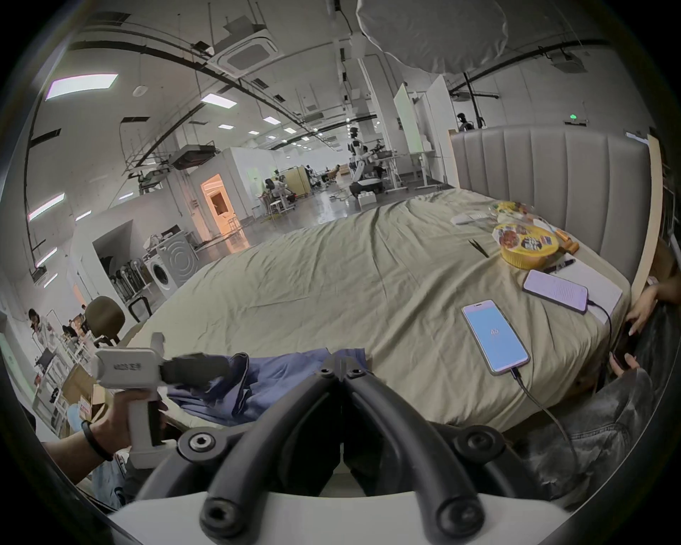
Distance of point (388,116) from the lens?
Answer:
457.9 cm.
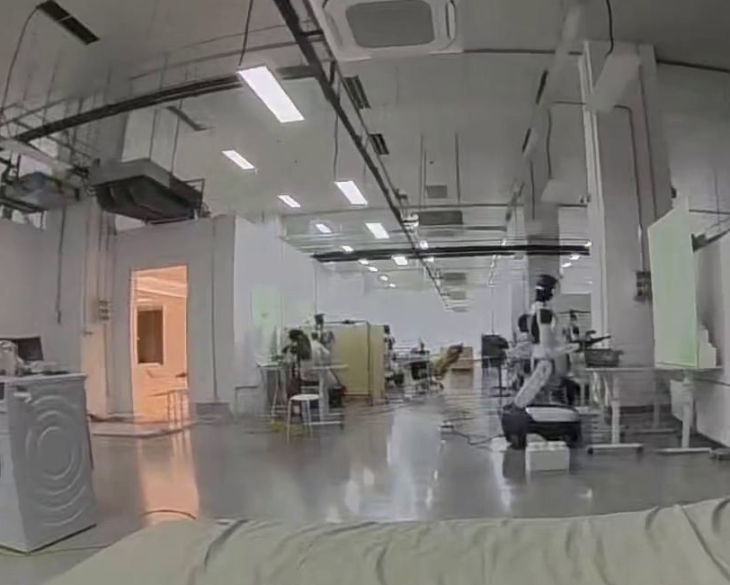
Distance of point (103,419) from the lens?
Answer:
712.0 cm.
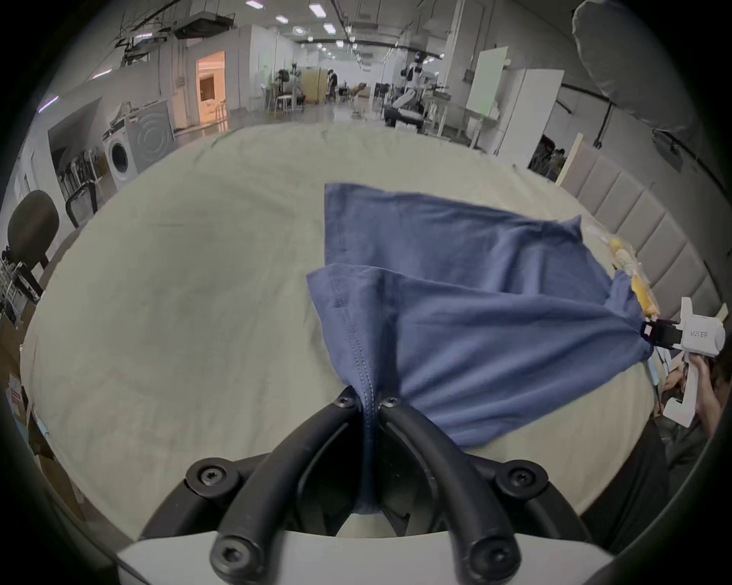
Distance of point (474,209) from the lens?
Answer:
30.8 cm.
